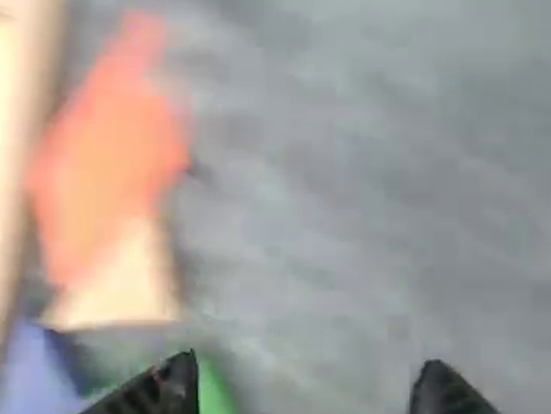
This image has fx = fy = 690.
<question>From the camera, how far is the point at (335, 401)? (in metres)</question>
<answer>~0.199 metres.</answer>
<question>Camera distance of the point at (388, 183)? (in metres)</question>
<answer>~0.189 metres.</answer>
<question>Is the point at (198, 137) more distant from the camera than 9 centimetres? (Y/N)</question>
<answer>Y.</answer>
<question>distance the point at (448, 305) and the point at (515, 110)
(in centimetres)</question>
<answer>~5.5 centimetres.</answer>
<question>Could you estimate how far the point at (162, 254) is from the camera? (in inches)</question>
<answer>~7.1 inches.</answer>
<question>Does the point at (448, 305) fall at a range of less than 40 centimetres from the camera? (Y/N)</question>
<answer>Y.</answer>
